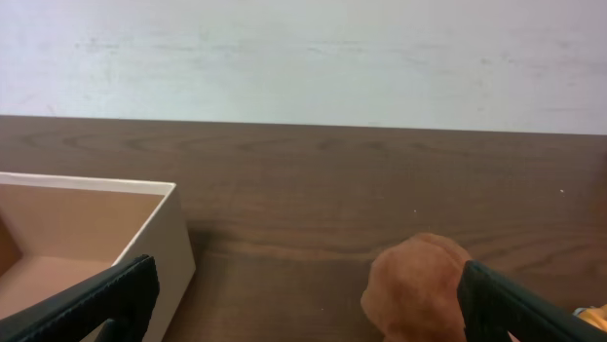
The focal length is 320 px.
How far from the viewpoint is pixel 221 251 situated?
1.084ft

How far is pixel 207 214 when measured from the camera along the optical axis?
1.250 feet

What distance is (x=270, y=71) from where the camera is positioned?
1.863 feet

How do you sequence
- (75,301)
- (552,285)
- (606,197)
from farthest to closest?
(606,197) → (552,285) → (75,301)

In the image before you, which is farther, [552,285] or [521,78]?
[521,78]

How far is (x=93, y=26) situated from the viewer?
0.546 m

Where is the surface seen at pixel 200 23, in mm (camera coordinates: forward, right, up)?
(532, -175, 250)

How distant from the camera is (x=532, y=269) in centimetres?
31.5

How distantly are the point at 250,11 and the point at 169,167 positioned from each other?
28.6 centimetres

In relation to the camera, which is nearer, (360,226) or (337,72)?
(360,226)

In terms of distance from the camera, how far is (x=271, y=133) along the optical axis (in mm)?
582

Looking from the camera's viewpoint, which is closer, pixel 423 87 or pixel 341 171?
pixel 341 171

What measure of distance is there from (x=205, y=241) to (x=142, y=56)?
406 millimetres

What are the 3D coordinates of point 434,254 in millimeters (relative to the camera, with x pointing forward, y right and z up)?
(217, 90, -58)

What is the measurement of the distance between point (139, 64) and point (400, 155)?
494 mm

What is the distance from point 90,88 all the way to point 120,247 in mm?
455

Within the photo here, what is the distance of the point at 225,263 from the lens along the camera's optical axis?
1.043 ft

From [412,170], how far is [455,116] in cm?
19.9

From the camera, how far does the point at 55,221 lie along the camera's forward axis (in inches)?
11.34

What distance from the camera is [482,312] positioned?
0.083m

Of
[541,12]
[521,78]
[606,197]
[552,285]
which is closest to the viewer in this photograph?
[552,285]

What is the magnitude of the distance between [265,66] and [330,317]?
43.8 centimetres

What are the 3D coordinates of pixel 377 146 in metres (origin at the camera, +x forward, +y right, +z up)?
(0.543, 0.127, 0.042)
